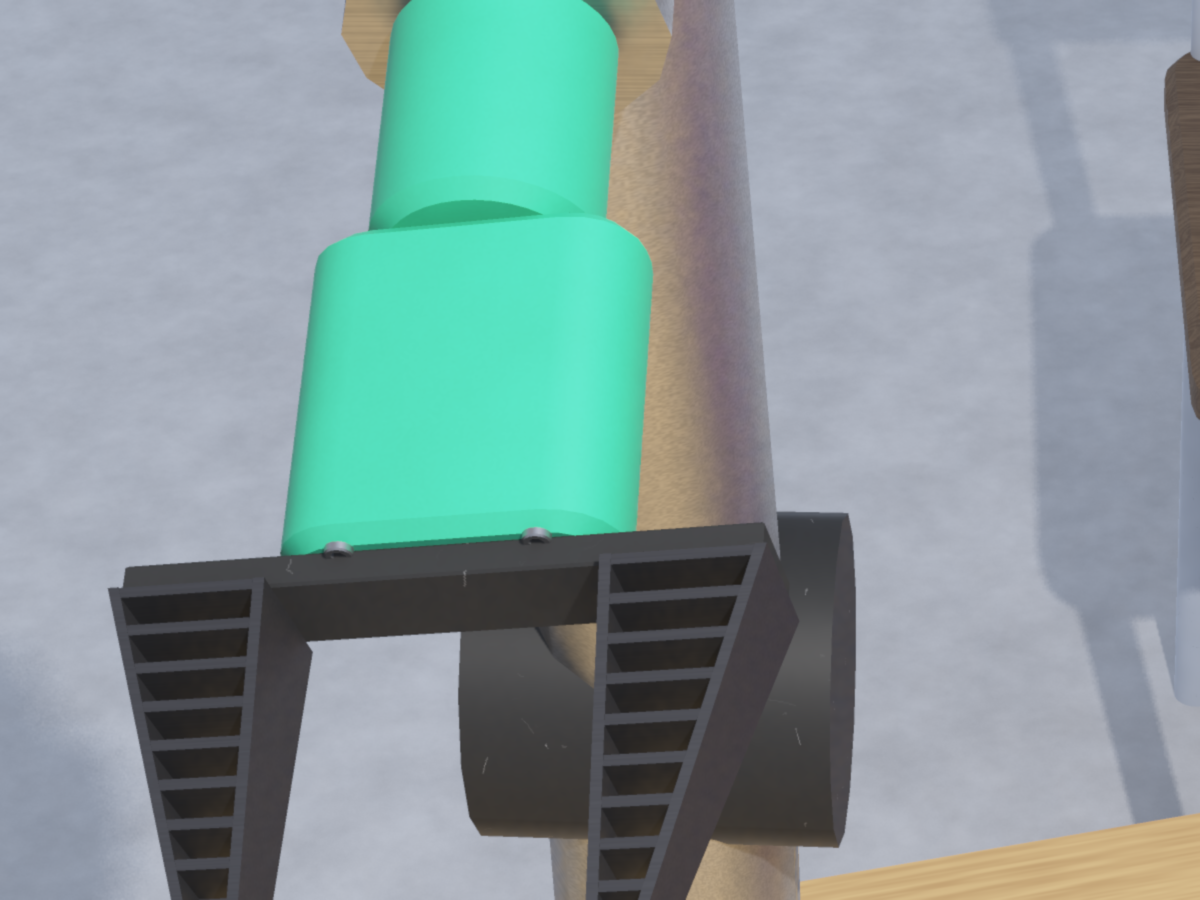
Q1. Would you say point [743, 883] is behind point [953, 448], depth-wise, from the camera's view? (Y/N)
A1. N

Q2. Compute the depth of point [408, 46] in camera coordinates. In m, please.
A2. 0.67

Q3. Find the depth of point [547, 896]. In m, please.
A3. 2.31

